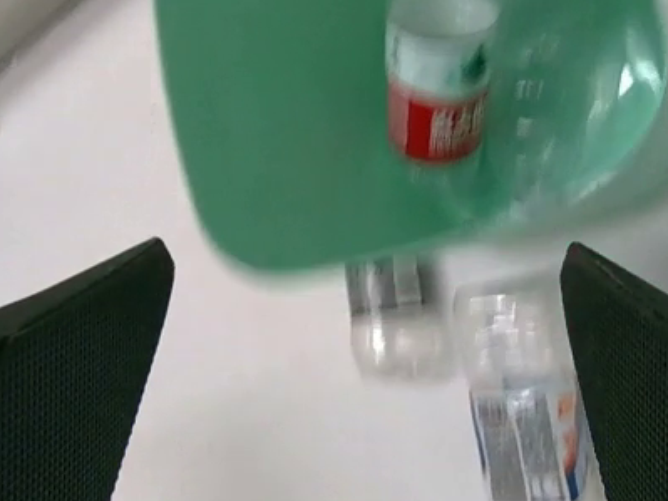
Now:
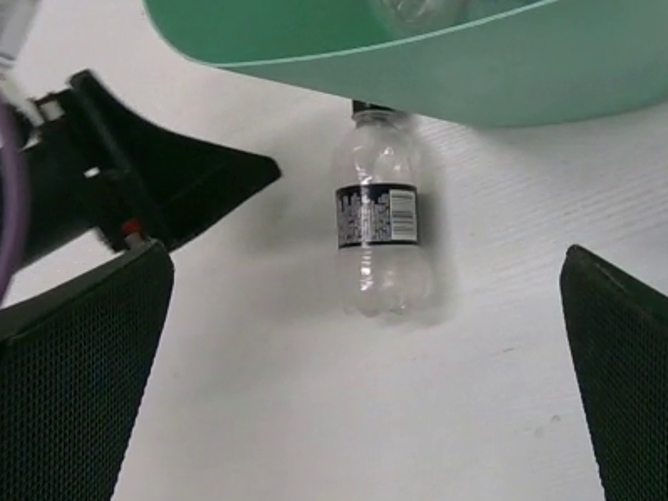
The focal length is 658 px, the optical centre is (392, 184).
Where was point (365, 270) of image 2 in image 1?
[377, 332]
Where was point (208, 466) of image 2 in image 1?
out of view
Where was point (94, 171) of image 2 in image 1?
hidden
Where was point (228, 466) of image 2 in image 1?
out of view
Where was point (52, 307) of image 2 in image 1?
on the gripper
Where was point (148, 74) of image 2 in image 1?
[161, 167]
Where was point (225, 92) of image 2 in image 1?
hidden
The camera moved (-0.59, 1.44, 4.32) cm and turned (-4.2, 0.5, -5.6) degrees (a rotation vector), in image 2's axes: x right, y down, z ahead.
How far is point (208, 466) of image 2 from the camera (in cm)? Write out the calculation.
In image 1: out of view, so can't triangulate
Estimated depth ~ 54.9 cm
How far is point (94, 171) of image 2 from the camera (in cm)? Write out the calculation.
In image 1: hidden, so can't triangulate
Estimated depth ~ 35.0 cm
